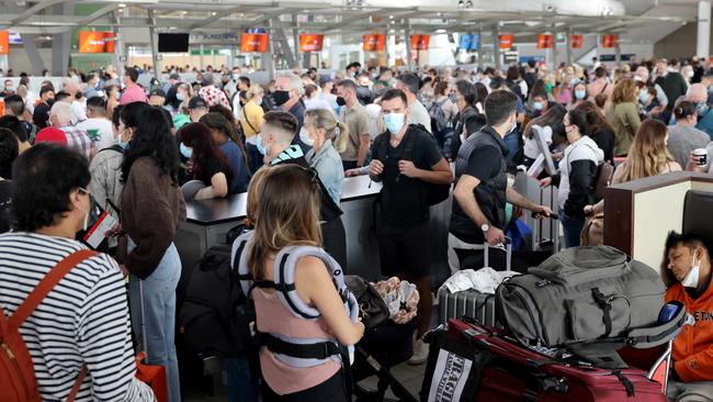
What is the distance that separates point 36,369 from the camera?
2031mm

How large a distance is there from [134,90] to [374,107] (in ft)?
9.47

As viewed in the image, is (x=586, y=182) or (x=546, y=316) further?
(x=586, y=182)

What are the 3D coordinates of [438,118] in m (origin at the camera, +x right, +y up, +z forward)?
(1.03, 1.05, 9.52)

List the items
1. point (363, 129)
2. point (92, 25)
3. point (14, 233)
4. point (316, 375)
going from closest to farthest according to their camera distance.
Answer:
point (14, 233) → point (316, 375) → point (363, 129) → point (92, 25)

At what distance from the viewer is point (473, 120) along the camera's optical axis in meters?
6.64

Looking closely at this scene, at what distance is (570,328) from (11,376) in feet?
5.96

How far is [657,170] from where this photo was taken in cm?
444

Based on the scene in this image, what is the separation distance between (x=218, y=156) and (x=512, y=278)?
106 inches

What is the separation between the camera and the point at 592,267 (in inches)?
111

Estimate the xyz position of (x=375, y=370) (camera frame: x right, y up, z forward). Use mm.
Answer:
(86, -757, 3369)

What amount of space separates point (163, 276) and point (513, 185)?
353 cm

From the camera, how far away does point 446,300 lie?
3701mm

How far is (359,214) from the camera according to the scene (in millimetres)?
5645

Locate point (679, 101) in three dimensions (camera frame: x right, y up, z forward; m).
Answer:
(2.97, 0.91, 6.93)

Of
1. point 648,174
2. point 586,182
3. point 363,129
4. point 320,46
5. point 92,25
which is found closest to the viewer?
point 648,174

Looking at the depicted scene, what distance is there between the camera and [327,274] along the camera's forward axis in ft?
8.09

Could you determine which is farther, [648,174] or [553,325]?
[648,174]

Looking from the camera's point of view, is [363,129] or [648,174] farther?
[363,129]

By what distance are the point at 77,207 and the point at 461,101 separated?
6715 millimetres

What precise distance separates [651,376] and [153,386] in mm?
1861

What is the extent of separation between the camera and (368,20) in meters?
22.9

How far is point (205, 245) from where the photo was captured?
14.7ft
